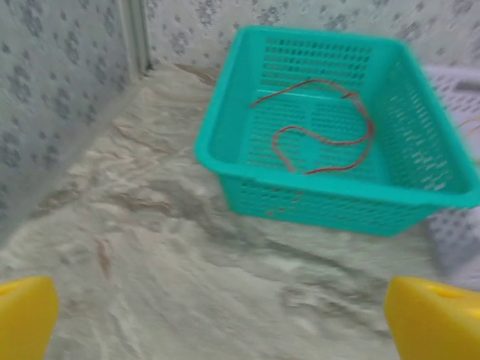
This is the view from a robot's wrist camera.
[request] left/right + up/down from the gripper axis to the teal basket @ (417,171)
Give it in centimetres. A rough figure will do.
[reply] right 22 cm, down 9 cm
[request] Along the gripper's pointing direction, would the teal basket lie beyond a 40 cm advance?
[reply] no
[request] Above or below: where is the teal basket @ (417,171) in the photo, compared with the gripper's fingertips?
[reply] above
